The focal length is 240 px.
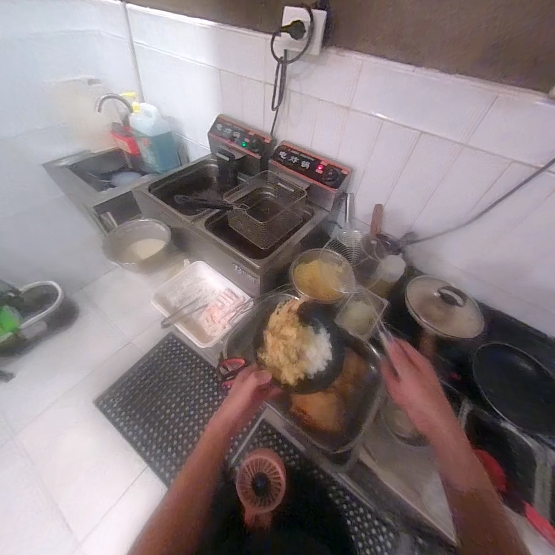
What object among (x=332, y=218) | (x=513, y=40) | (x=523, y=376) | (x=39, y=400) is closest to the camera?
(x=513, y=40)

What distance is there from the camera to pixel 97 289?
1.592 metres

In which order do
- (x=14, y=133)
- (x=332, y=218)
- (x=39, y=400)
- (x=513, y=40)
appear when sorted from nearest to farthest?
(x=513, y=40) < (x=332, y=218) < (x=14, y=133) < (x=39, y=400)

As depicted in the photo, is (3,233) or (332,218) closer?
(332,218)

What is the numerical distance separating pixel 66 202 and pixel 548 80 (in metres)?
2.080

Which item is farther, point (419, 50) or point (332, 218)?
point (332, 218)

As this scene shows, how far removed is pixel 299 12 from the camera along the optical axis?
0.544 metres

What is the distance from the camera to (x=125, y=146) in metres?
1.218

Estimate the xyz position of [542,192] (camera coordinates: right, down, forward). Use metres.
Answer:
(0.567, -0.182, 0.504)

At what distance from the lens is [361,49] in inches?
21.94

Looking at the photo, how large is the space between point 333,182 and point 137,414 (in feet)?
4.680

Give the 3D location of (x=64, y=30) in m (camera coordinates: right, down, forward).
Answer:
(-0.953, -1.105, 1.054)

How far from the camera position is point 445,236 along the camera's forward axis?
26.89 inches

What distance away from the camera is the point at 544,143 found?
1.483 ft

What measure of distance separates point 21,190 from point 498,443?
2134 mm

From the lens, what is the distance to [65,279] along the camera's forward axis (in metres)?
1.478

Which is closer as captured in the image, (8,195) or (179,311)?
(179,311)

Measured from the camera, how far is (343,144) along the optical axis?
705 millimetres

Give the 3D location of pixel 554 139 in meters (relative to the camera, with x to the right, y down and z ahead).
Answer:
(0.518, -0.257, 0.440)

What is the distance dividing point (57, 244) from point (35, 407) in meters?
0.927

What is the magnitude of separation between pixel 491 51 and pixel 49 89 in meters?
1.767

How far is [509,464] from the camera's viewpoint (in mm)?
480

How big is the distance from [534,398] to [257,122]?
3.695 ft
